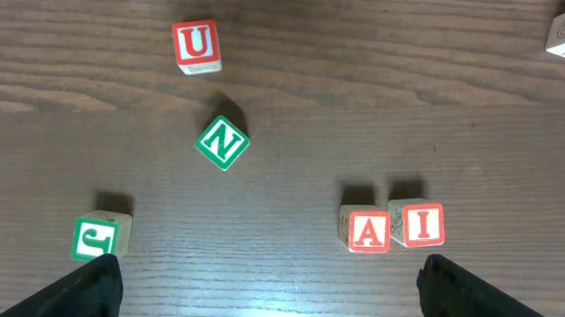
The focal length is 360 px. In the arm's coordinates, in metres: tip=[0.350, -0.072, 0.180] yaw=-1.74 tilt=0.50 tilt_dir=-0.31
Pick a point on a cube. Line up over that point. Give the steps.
Cube: pixel (364, 219)
Where the gripper would land: (248, 199)
Gap right in the image ≈ 0.082 m
Gap up in the image ≈ -0.010 m
Image right, in the arm's axes = (cos(yaw), sin(yaw)) = (cos(-1.74), sin(-1.74)) = (-0.168, -0.986)
Image up, in the arm's axes = (-sin(yaw), cos(yaw)) = (0.986, -0.168)
Move = gap right · image right + gap up · image up = 0.082 · (-0.168, -0.986) + (-0.010) · (0.986, -0.168) = (-0.024, -0.079) m
Target = tip + move = (0.350, -0.072) + (-0.024, -0.079) = (0.326, -0.151) m
Length of the move = √((-0.024)² + (-0.079)²) = 0.083 m
Lined up before the move (within 0.02 m)? 0.083 ≥ 0.02, so no
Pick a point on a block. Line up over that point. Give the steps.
Block: pixel (102, 227)
Where the gripper would land: (248, 199)
Gap right in the image ≈ -0.102 m
Gap up in the image ≈ -0.016 m
Image right, in the arm's axes = (cos(yaw), sin(yaw)) = (cos(-1.74), sin(-1.74)) = (-0.168, -0.986)
Image up, in the arm's axes = (-sin(yaw), cos(yaw)) = (0.986, -0.168)
Move = gap right · image right + gap up · image up = -0.102 · (-0.168, -0.986) + (-0.016) · (0.986, -0.168) = (0.001, 0.103) m
Target = tip + move = (0.350, -0.072) + (0.001, 0.103) = (0.351, 0.031) m
Length of the move = √(0.001² + 0.103²) = 0.103 m
Lined up before the move (within 0.02 m)? 0.103 ≥ 0.02, so no
